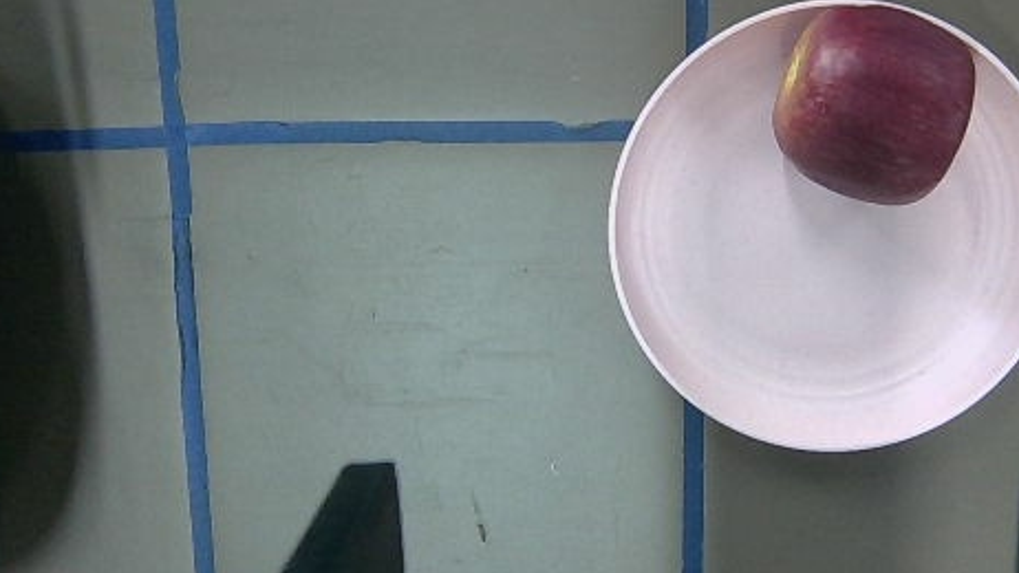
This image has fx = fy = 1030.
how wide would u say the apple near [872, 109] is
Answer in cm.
That'd be about 7.3 cm.
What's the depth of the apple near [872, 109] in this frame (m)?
Somewhere near 0.386 m.
